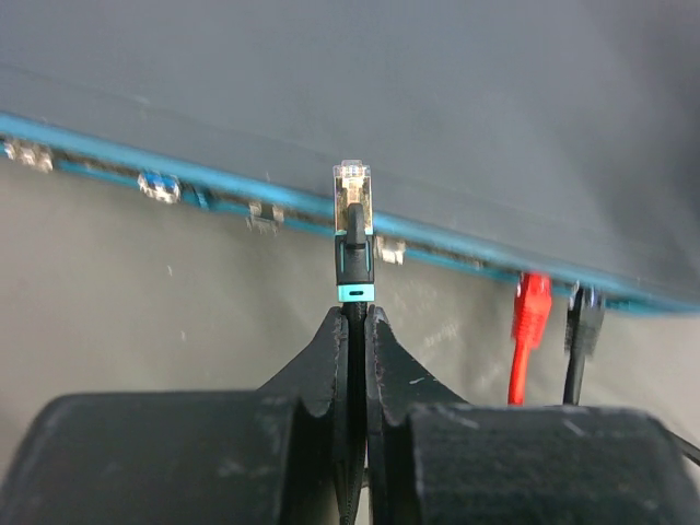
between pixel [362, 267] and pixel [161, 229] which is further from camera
Pixel [161, 229].
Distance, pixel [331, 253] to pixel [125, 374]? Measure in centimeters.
9.9 cm.
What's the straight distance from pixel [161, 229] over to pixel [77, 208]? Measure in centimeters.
3.4 cm.
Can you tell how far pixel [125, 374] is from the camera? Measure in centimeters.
16.9 cm.
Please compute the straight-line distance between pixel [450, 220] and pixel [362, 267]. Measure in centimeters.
5.5 cm.
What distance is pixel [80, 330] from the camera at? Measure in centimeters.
16.8 cm.
